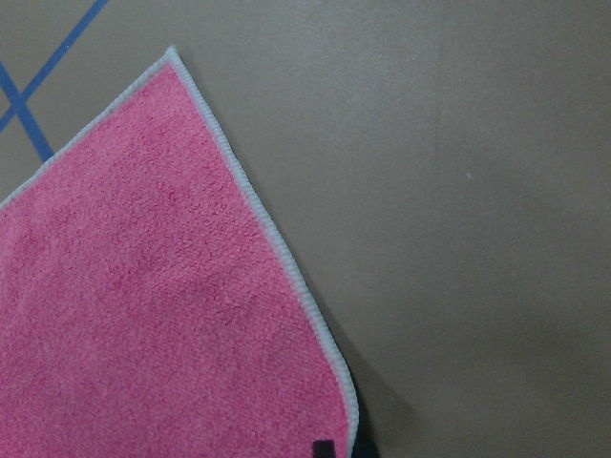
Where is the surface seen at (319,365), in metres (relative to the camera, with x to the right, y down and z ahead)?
(0.006, 0.056, 0.179)

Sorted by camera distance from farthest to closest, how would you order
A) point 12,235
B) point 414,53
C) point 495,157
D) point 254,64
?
point 12,235 > point 254,64 > point 414,53 > point 495,157

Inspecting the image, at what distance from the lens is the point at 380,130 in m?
0.19

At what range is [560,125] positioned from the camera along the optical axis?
16.5 centimetres

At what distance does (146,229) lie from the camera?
0.746 feet

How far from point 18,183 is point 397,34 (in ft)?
0.82

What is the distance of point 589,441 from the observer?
0.14m

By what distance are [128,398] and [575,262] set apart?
20.1 cm

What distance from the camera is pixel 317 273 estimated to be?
0.19 metres

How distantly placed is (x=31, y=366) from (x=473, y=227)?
0.24 m

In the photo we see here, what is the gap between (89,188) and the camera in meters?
0.25

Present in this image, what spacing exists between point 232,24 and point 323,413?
20.0 cm

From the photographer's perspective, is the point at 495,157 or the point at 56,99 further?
the point at 56,99

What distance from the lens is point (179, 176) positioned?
0.744 feet

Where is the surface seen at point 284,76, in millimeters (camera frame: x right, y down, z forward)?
(-11, -75, 218)

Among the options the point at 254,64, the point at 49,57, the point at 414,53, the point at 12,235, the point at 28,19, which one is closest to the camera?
the point at 414,53

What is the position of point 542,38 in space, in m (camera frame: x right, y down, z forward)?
(0.093, -0.075, 0.173)

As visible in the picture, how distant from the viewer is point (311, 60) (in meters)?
0.21

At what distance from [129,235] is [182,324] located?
0.196 feet

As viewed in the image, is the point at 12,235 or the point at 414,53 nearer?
the point at 414,53

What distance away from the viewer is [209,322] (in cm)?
20.1

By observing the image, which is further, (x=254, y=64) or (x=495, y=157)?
(x=254, y=64)

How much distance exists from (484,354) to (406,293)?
0.116 ft
